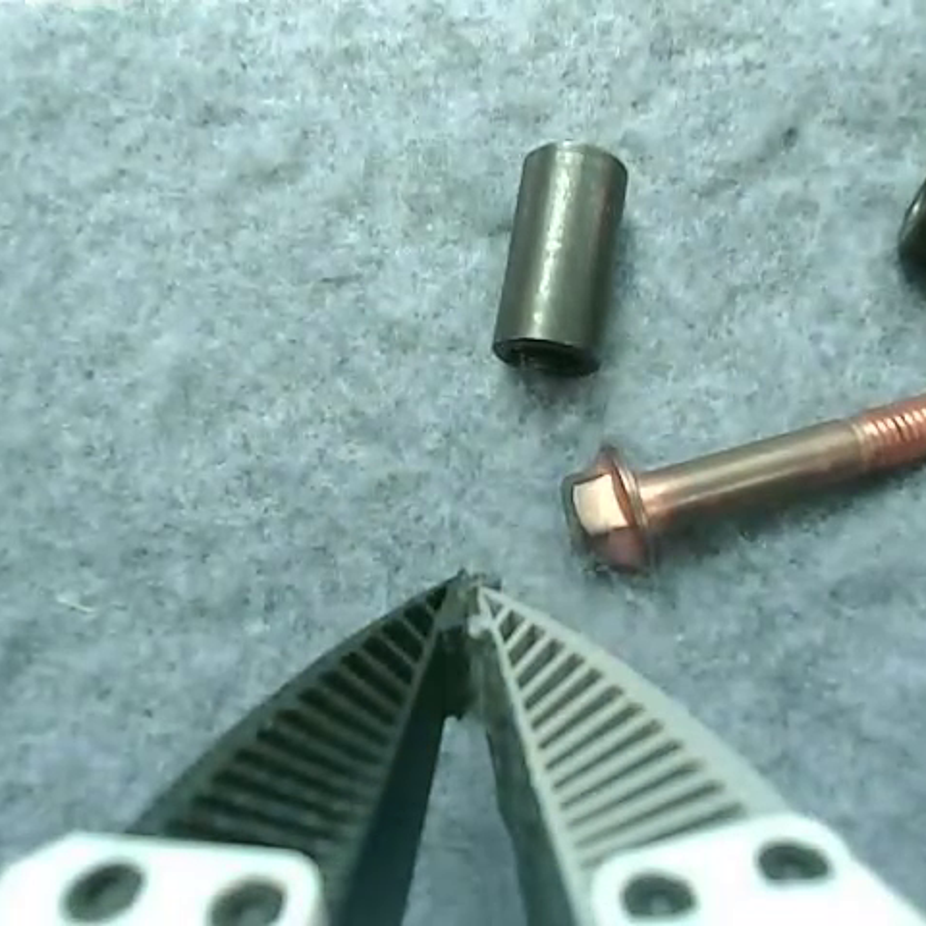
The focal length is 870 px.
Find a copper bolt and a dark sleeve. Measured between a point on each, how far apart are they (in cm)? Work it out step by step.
Copper bolt: pixel (791, 471), depth: about 13.3 cm
Dark sleeve: pixel (562, 253), depth: about 13.6 cm
Difference in the image plane: about 4.9 cm
Depth difference = 13.6 - 13.3 = 0.3 cm
Total distance = sqrt(difference in the image plane^2 + depth difference^2) = sqrt(4.9^2 + 0.3^2) = 4.9 cm
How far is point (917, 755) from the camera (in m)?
0.13
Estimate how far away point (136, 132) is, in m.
0.16
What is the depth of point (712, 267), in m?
0.15
